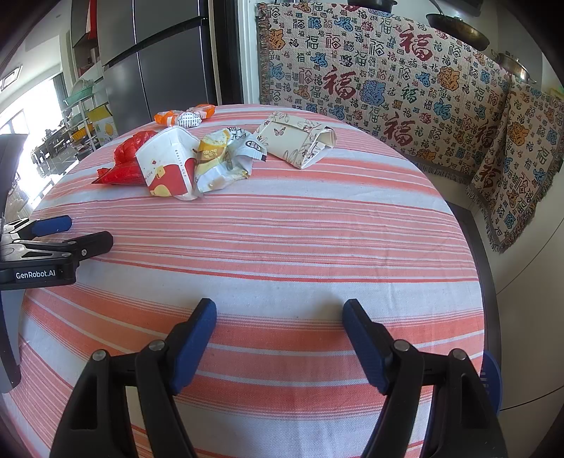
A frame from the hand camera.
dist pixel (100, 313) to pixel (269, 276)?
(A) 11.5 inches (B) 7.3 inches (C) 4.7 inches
C
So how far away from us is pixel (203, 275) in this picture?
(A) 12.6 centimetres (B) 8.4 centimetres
A
